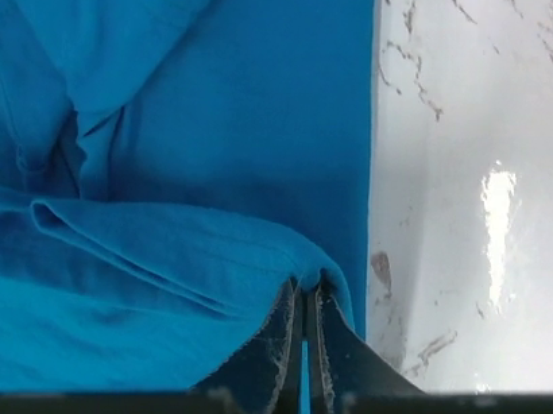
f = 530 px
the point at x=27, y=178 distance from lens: 22.6cm.
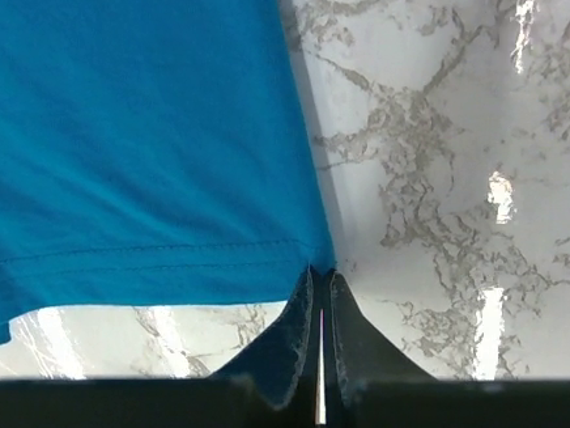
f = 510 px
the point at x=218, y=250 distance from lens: 15.8cm.
